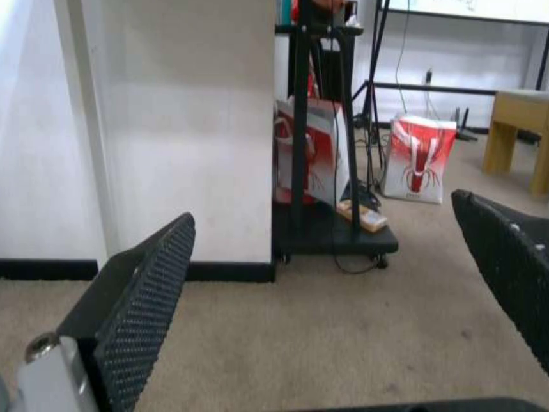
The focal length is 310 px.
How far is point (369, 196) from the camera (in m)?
1.321
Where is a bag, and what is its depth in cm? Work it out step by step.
Location: (422, 141)
Opposite edges: (387, 153), (446, 163)
Apparent size = sqrt((446 - 387)^2 + (163 - 153)^2) = 60 px
True size: about 27.1 cm
Distance from the camera = focal length * true size / apparent size = 310 * 27.1 / 60 = 140.0 cm
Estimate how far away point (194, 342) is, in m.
0.740
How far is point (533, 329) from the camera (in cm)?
7.9
